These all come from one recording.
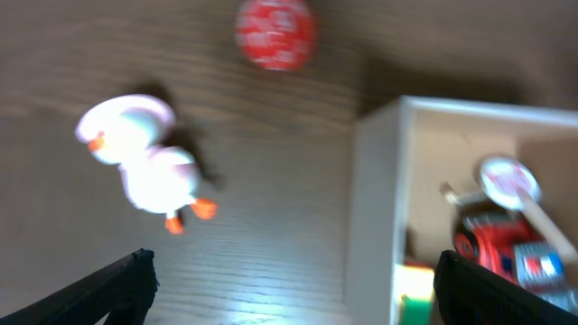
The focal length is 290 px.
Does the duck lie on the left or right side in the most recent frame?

left

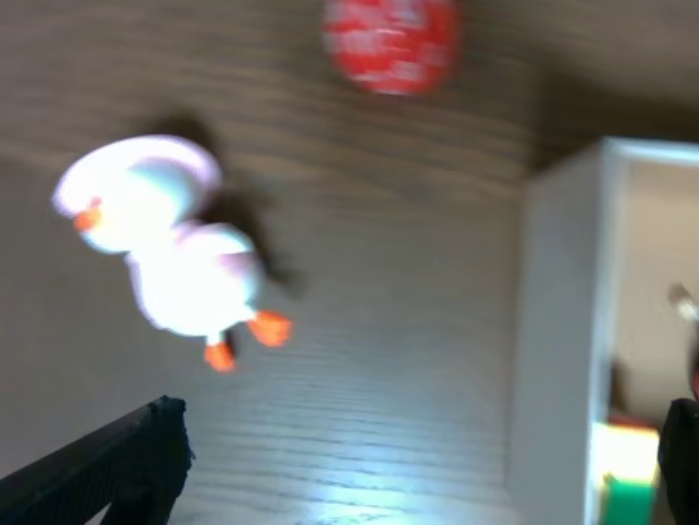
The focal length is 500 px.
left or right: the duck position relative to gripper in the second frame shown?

left

